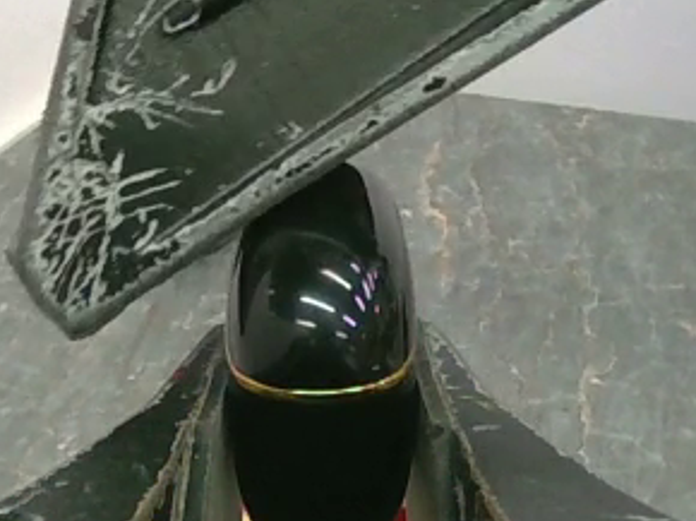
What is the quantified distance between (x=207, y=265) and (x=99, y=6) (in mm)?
557

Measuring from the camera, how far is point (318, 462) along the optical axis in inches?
4.64

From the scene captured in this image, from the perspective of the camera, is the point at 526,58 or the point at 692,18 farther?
the point at 526,58

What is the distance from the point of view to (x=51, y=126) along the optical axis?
0.10m

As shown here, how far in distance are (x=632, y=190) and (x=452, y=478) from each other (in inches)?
24.19

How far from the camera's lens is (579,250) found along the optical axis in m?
0.62

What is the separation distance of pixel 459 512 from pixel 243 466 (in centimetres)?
4.4

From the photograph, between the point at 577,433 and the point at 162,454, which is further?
the point at 577,433

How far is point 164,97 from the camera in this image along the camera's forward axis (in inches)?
4.17

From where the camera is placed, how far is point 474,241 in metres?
0.65

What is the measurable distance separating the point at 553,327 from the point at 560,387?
0.163 feet

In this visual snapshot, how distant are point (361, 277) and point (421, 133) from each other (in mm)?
663

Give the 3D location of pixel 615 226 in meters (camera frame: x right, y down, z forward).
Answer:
(0.182, -0.023, 0.640)

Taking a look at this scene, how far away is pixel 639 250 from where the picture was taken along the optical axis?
61.5 cm

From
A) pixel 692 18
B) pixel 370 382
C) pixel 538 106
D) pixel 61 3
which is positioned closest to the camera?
pixel 370 382

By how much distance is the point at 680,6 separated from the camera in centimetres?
73.2

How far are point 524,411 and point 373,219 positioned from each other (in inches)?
16.20

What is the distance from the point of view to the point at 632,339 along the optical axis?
0.55m

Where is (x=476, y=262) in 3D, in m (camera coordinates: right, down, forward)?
(0.085, 0.001, 0.625)

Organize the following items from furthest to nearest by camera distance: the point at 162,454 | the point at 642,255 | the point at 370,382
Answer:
the point at 642,255 → the point at 370,382 → the point at 162,454

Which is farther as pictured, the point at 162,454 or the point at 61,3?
the point at 61,3

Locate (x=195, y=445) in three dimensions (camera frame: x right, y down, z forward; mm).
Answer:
(-16, 19, 97)

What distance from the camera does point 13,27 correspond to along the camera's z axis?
2.798 ft
